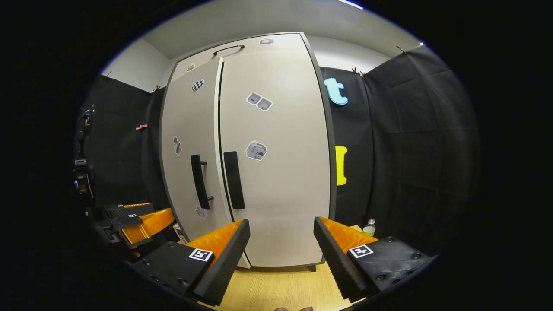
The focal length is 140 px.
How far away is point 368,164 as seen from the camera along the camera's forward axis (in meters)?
0.93

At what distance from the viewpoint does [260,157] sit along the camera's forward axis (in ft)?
1.03

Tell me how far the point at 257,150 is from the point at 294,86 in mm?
204

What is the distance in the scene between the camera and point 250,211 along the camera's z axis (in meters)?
0.33

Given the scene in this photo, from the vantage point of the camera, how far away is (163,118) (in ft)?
1.02

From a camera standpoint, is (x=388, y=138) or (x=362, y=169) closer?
(x=388, y=138)

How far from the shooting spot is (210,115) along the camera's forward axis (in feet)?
0.95

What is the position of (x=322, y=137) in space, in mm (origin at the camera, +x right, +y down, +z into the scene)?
(107, -57, 313)

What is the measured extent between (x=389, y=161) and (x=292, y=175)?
876 millimetres

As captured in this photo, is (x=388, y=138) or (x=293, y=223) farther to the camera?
(x=388, y=138)

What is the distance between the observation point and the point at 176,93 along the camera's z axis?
11.80 inches

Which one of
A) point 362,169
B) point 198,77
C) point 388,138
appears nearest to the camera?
point 198,77

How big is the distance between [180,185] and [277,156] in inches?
11.43

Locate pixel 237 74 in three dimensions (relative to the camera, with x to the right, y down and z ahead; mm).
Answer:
(-107, -255, 297)

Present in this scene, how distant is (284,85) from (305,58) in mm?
136

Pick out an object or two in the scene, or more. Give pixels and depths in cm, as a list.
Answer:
- small green-labelled bottle (369, 226): 48.4 cm

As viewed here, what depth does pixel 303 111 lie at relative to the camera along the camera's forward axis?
306 mm

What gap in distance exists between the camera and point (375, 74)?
0.70 meters
